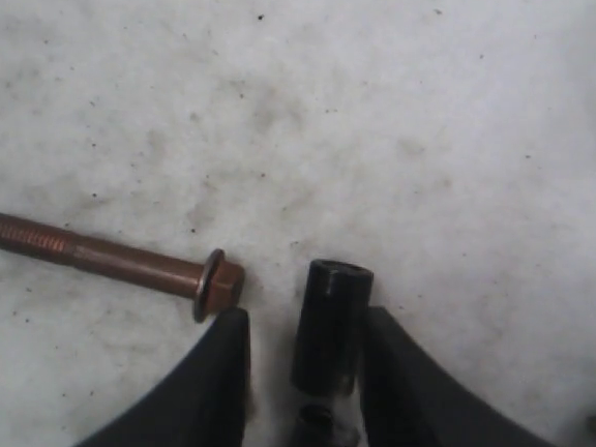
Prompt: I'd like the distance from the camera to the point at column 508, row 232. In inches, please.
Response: 5.8

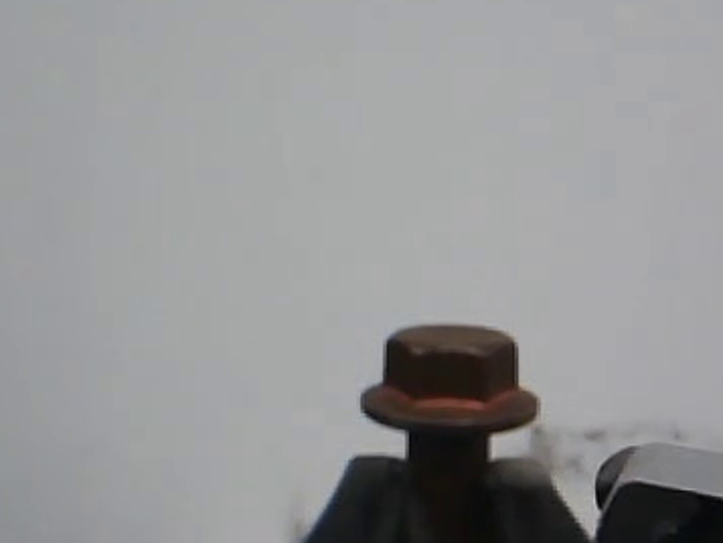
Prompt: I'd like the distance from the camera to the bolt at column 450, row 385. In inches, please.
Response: 4.2

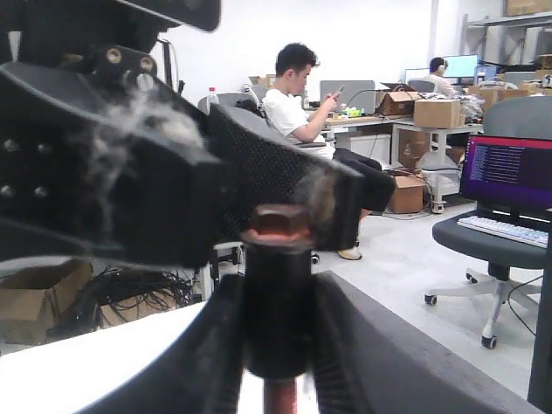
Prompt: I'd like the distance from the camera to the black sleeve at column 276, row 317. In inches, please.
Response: 4.2

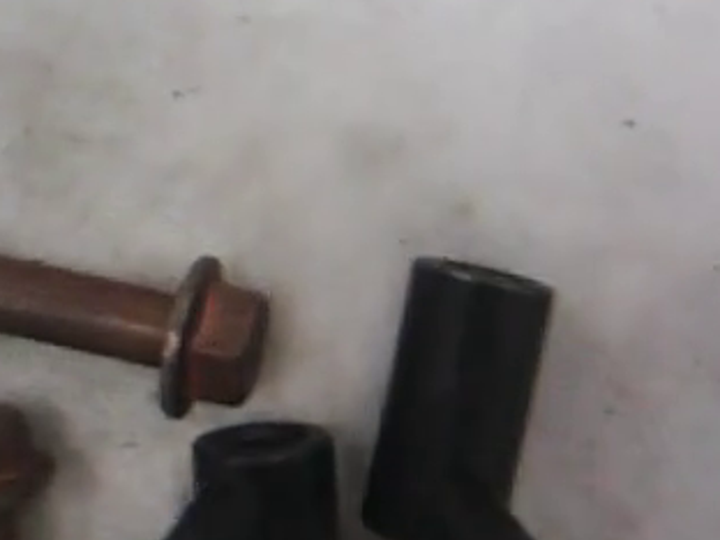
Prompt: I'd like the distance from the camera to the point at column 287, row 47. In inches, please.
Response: 5.7

